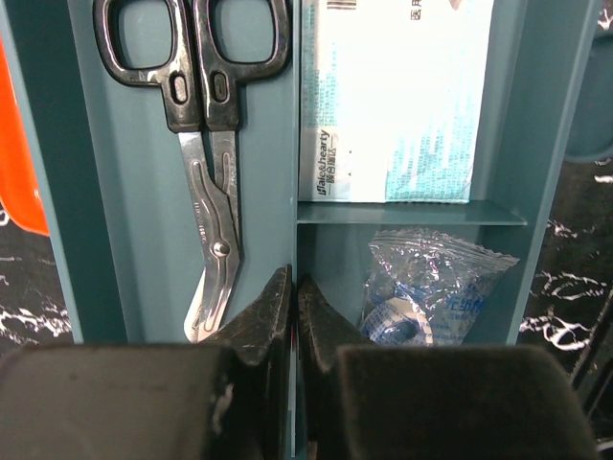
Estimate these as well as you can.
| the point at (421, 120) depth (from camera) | 12.3 cm |
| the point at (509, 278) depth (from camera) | 12.7 cm |
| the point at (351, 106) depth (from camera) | 12.3 cm |
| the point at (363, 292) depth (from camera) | 15.1 cm |
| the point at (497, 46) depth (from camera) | 12.0 cm |
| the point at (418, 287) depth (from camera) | 13.4 cm |
